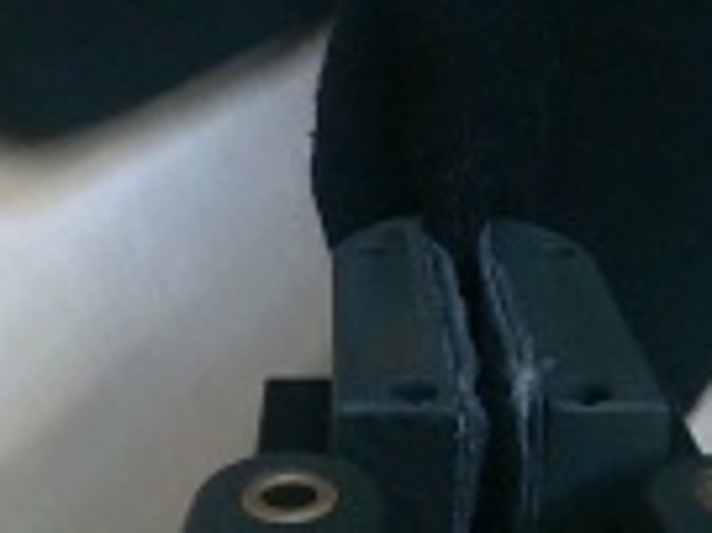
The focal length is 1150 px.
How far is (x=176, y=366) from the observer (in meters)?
0.17

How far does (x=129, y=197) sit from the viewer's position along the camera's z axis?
18.2 centimetres

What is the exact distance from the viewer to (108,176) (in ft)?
0.60

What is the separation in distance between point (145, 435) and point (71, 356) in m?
0.02

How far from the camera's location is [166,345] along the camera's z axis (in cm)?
17.1

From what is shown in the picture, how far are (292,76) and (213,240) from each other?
0.121ft

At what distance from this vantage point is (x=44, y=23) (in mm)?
193

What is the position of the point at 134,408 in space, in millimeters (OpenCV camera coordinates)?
(-32, 21, 165)

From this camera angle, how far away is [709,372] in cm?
18.1

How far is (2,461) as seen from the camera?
0.16 meters

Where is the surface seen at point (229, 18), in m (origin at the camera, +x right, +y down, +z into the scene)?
(-0.023, -0.044, 0.204)

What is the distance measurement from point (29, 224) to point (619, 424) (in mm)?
121

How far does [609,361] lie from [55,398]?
0.10 meters

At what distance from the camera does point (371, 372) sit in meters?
0.08

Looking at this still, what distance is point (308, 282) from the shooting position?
0.598 feet

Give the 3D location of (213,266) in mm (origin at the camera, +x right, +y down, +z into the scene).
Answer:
(-22, 0, 179)

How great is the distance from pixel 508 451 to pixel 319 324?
0.10m

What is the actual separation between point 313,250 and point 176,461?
42mm
